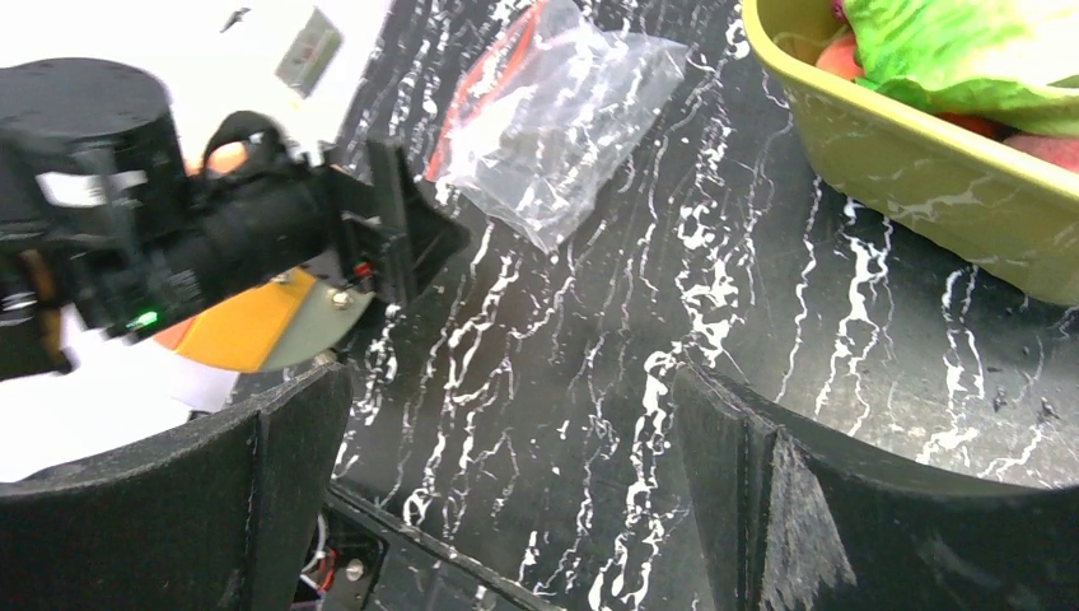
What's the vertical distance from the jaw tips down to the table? 30.2 cm
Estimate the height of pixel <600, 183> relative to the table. 0.0 cm
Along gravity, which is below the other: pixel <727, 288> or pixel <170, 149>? pixel <727, 288>
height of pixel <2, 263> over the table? 36.3 cm
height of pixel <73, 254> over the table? 34.6 cm
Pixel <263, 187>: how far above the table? 28.6 cm
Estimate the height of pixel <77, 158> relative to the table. 36.7 cm
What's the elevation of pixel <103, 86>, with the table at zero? 36.7 cm
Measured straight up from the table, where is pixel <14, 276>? 35.8 cm
